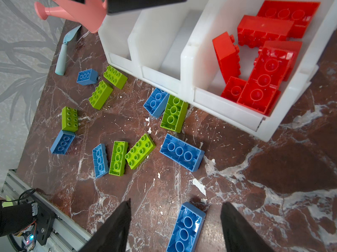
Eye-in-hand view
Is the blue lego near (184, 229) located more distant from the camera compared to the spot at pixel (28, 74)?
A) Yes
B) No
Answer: B)
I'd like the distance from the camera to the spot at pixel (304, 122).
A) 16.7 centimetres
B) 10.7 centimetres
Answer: A)
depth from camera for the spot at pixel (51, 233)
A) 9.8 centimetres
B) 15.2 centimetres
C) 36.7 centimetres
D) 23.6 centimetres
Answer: C)
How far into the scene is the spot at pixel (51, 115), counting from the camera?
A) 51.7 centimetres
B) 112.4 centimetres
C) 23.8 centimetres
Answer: A)
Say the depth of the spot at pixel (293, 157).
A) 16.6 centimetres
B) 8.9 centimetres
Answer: A)
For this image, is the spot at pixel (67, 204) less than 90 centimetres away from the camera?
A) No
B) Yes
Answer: B)
